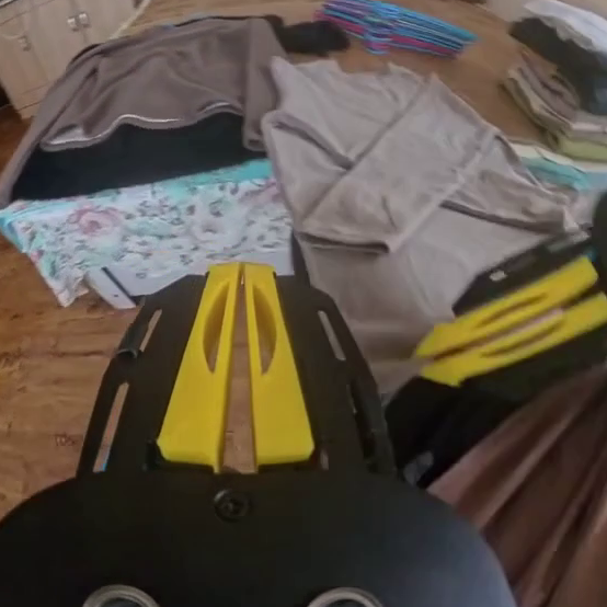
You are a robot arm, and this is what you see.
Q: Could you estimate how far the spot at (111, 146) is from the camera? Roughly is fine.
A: 18 inches
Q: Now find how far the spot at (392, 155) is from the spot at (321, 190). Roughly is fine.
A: 6 inches
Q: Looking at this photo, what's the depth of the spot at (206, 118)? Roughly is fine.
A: 19 inches
